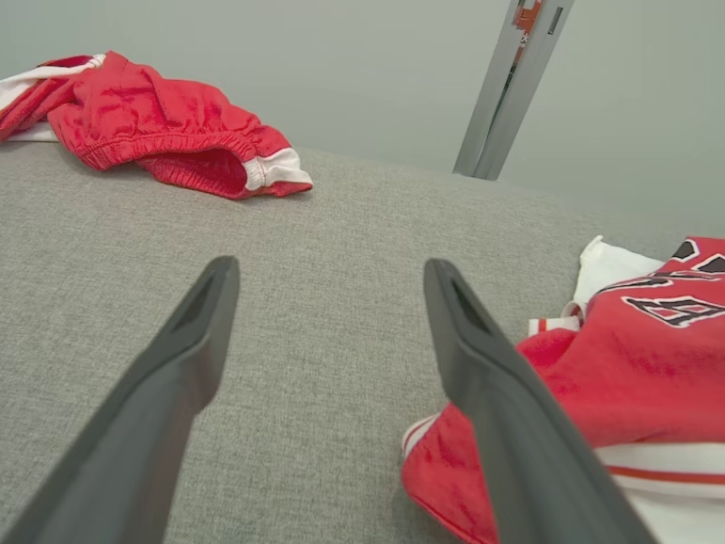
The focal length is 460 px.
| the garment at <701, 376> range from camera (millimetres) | 189 |
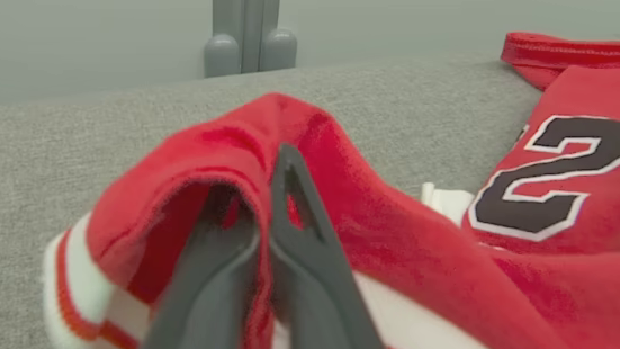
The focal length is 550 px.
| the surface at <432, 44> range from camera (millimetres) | 694 |
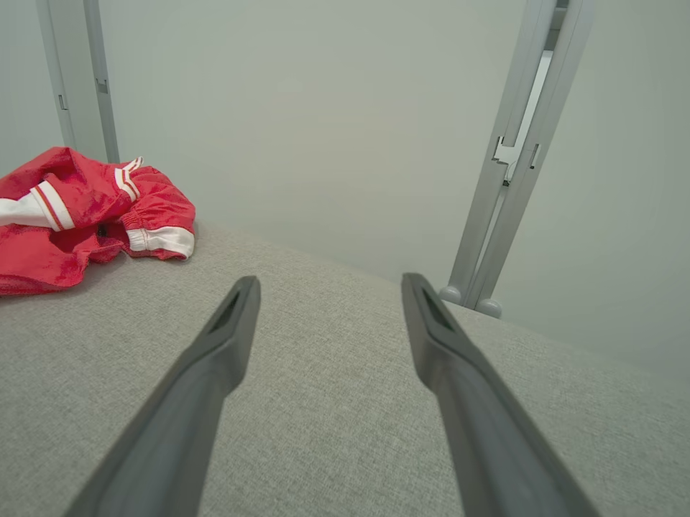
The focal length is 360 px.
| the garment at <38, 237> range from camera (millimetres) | 293 |
